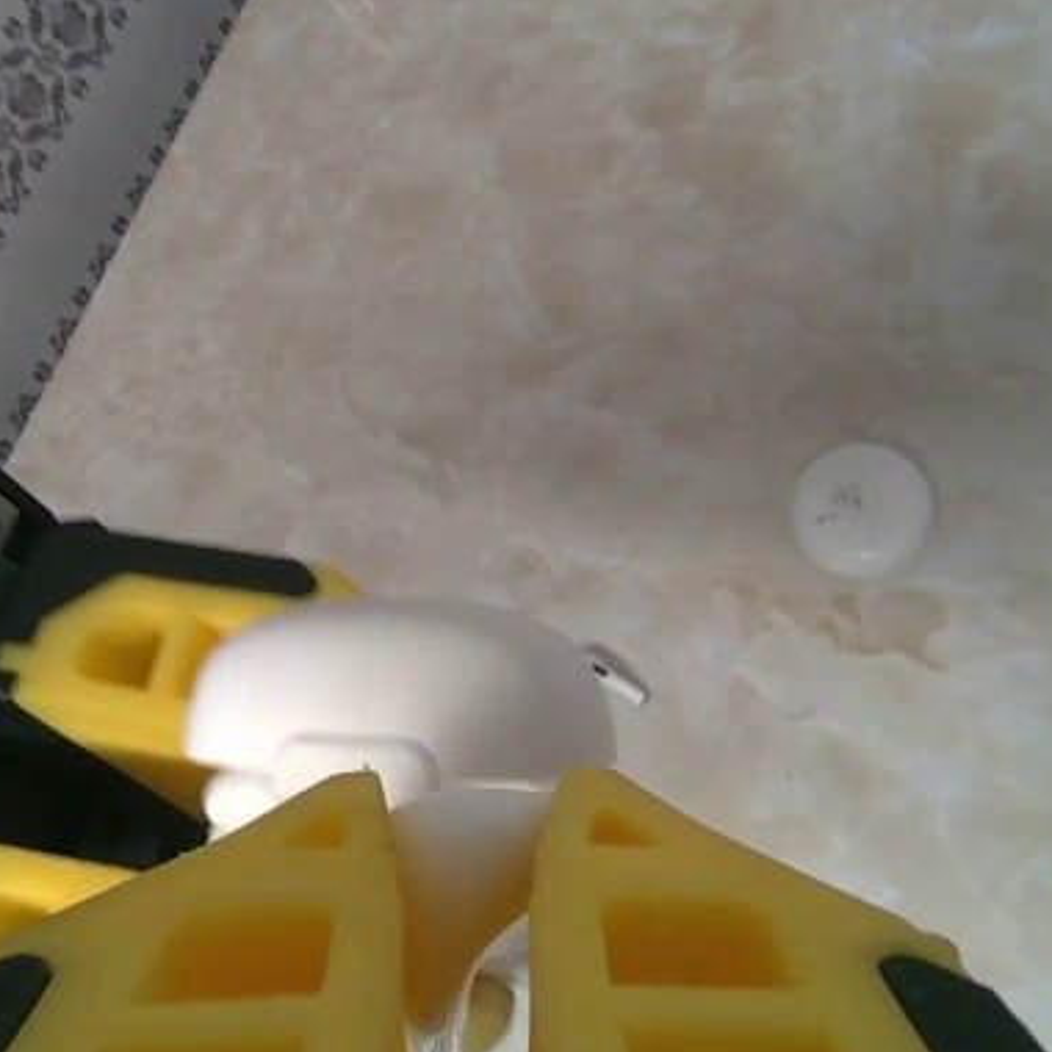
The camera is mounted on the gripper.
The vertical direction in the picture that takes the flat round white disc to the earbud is down.
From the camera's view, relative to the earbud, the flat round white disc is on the right.
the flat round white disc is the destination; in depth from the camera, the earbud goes farther
